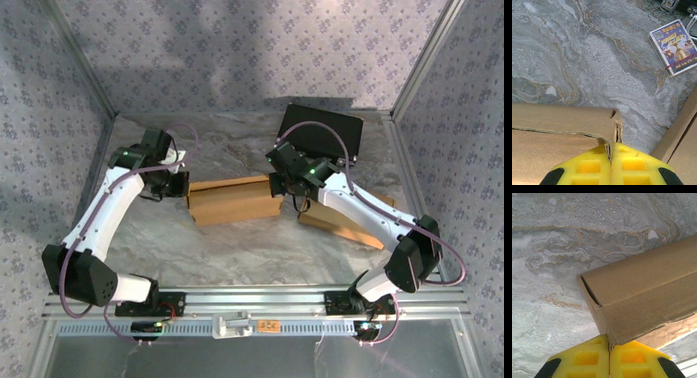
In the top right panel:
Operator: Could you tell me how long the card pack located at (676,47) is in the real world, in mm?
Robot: 88
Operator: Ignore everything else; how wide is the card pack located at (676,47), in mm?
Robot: 62
